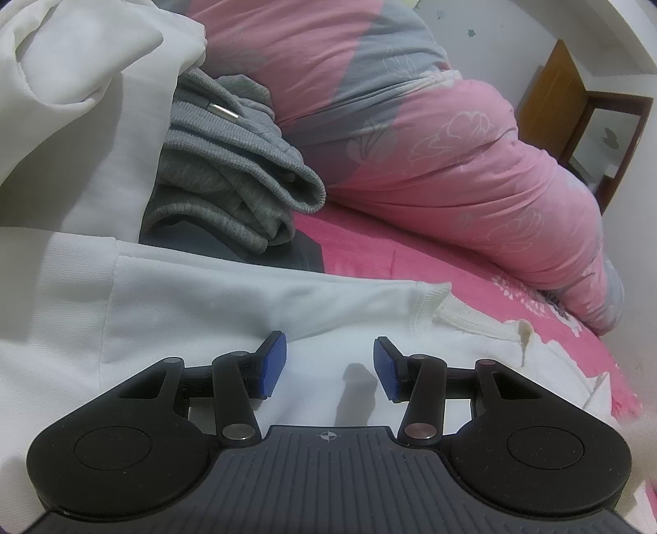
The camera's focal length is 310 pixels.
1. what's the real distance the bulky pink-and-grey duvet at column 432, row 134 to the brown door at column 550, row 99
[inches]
87.5
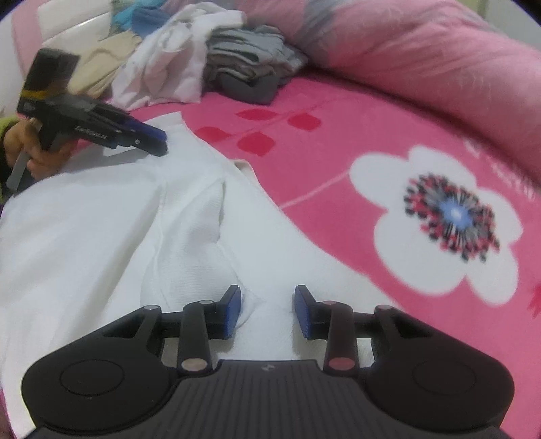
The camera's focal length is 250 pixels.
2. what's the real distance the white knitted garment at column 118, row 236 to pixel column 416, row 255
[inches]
9.6
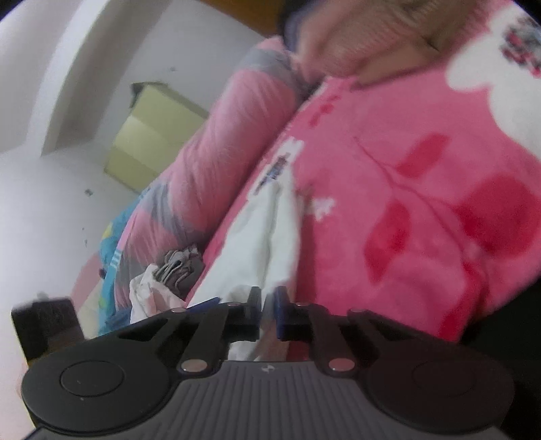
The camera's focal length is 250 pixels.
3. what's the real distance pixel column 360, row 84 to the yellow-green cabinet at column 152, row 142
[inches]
87.0
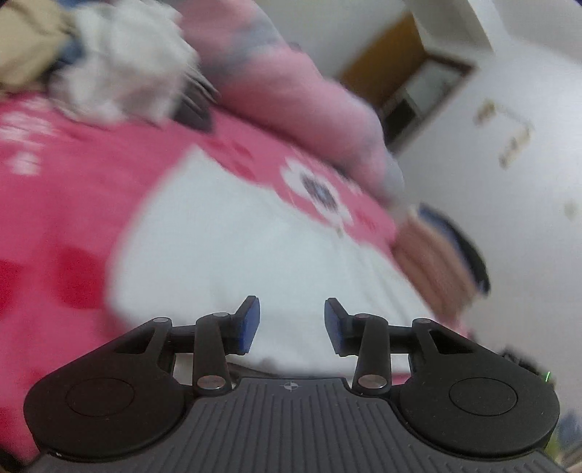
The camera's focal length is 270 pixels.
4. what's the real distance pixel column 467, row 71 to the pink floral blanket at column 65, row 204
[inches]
114.9
